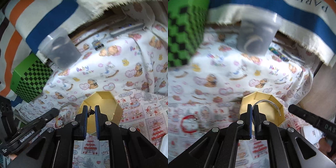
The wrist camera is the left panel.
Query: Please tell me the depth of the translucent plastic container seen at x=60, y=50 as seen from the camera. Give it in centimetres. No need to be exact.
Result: 18 centimetres
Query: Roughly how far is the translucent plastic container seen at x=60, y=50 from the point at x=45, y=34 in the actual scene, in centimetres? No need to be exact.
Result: 10 centimetres
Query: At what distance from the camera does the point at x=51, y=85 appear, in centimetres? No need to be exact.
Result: 24 centimetres
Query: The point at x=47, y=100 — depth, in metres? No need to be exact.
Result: 0.31 metres
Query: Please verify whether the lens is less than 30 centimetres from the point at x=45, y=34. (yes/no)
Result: yes
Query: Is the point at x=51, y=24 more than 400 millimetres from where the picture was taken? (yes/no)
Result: no
